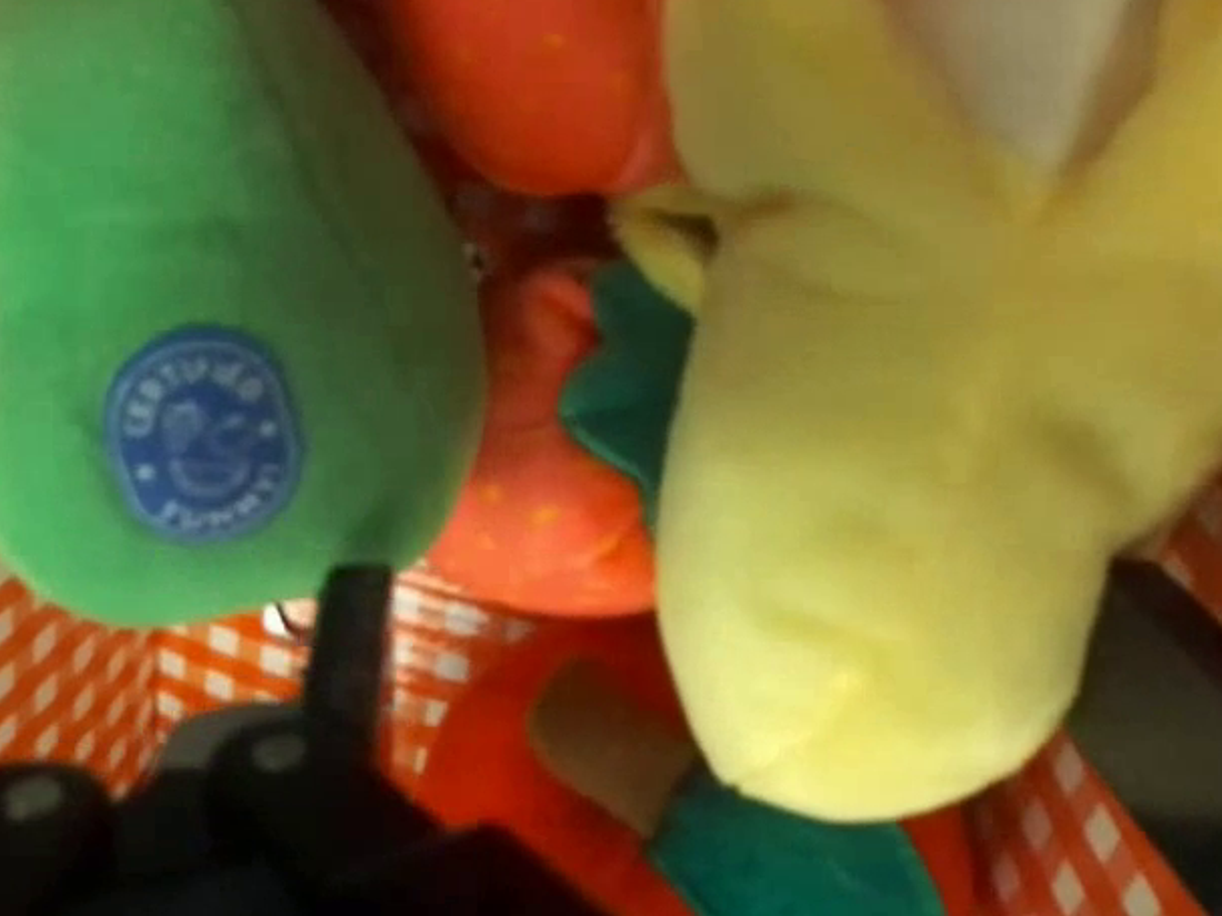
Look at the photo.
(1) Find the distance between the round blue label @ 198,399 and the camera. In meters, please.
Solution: 0.157 m
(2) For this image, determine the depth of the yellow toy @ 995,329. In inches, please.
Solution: 5.7 in
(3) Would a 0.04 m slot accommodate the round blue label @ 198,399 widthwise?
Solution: Yep
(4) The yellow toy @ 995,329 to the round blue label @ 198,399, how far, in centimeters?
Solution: 8.2 cm
